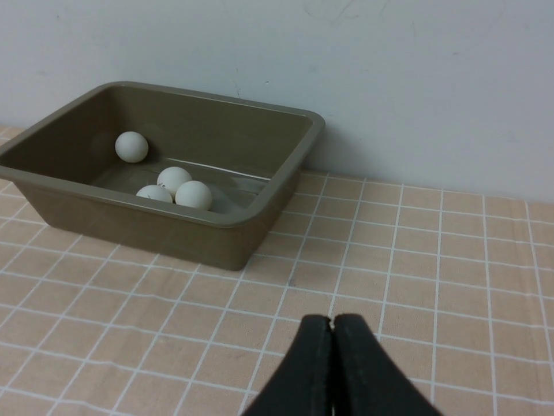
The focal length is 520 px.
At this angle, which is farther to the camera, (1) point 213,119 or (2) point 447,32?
(1) point 213,119

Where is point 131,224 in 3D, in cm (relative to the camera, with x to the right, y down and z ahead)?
(-14.1, 1.6, 52.5)

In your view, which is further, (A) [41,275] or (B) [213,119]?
(B) [213,119]

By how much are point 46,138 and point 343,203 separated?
0.34 meters

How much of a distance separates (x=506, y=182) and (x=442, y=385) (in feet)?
0.96

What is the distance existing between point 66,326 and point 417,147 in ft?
1.37

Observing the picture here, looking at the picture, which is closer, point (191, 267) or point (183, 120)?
point (191, 267)

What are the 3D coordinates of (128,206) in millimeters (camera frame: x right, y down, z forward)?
(-132, -1, 481)

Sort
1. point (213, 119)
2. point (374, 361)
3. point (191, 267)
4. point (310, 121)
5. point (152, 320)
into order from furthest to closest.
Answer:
point (213, 119), point (310, 121), point (191, 267), point (152, 320), point (374, 361)

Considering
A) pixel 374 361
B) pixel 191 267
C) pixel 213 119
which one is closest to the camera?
pixel 374 361

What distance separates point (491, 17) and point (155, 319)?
0.43 metres

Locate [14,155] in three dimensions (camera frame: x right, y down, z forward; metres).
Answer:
(-0.277, -0.056, 0.580)

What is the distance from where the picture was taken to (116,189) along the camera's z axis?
666mm

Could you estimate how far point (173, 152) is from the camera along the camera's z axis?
704mm

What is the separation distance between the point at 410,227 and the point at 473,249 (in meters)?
0.07

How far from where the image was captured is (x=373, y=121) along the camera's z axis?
61.3 centimetres

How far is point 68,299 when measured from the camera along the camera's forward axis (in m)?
0.52

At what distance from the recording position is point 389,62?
564 millimetres

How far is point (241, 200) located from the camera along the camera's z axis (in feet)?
2.08

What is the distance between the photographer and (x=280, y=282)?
0.52 meters

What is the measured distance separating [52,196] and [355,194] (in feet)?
1.08

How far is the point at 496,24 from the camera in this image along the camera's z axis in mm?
506

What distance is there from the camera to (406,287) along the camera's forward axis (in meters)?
0.50
